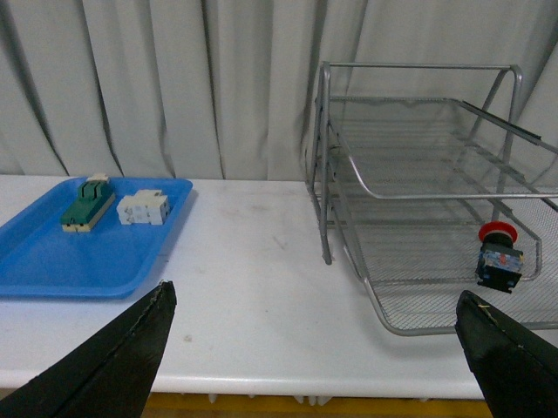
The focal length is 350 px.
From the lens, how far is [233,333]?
1.331 ft

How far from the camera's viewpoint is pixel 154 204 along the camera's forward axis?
1.865 feet

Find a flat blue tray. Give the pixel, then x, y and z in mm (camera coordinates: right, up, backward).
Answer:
(51, 260), at (-338, -70, -514)

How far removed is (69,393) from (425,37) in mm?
679

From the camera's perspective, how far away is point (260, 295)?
459mm

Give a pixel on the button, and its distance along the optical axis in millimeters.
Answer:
[500, 255], 329 millimeters

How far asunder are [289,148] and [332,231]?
19.7 cm

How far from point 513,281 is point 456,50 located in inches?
17.46

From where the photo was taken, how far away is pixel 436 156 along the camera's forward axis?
0.697 metres

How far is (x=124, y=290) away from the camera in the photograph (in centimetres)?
39.4

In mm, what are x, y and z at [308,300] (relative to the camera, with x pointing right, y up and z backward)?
(38, -113, -452)

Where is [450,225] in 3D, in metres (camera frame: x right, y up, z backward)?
(0.291, -0.020, -0.587)

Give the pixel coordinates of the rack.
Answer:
(418, 192)

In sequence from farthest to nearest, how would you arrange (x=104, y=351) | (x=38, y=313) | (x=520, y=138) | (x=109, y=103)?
(x=109, y=103), (x=520, y=138), (x=38, y=313), (x=104, y=351)

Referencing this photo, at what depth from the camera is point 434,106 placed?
0.649 metres

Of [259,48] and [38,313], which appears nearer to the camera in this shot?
[38,313]

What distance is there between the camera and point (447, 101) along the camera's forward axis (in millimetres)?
640

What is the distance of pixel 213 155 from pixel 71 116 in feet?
0.891

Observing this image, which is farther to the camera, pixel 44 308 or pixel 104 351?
pixel 44 308

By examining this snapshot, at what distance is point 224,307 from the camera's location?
44.0cm

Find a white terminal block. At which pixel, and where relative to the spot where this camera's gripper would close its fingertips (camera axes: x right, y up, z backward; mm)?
(143,207), offset (-230, 32, -465)

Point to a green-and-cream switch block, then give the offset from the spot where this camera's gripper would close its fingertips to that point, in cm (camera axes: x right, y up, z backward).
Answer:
(86, 204), offset (-33.1, 3.8, -47.9)
